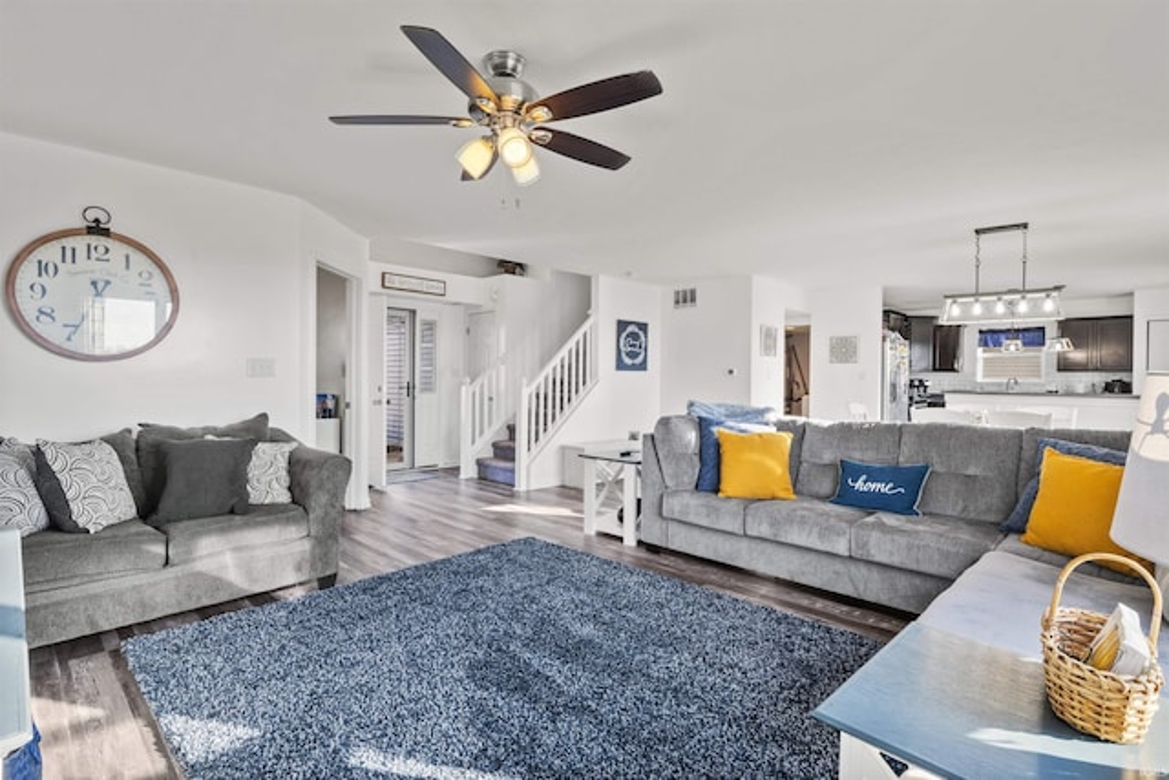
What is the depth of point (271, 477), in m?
3.394
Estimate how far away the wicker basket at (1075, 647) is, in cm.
109.4
